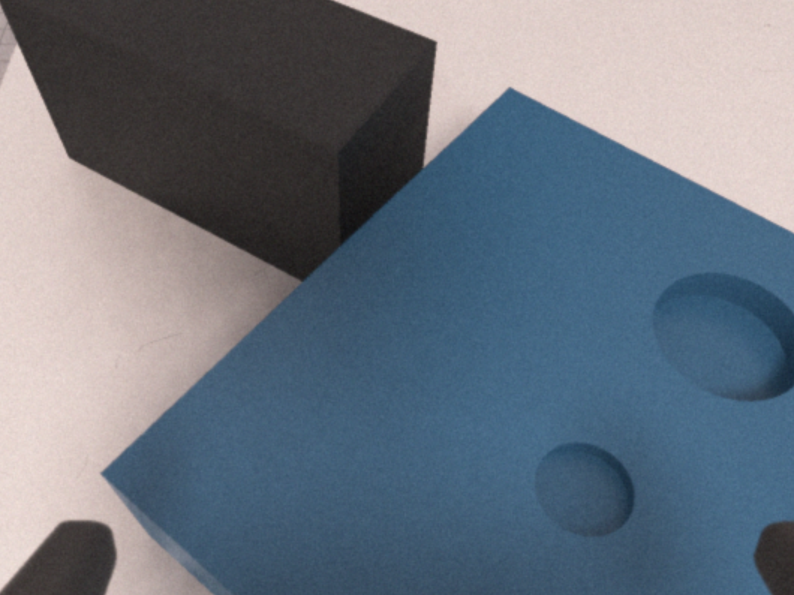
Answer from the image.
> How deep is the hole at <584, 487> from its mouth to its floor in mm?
4mm
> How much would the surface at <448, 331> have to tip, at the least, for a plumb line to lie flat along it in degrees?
90°
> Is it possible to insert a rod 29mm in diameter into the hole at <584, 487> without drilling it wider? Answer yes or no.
no
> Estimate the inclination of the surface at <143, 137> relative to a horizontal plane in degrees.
90°
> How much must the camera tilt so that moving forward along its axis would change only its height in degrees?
35°
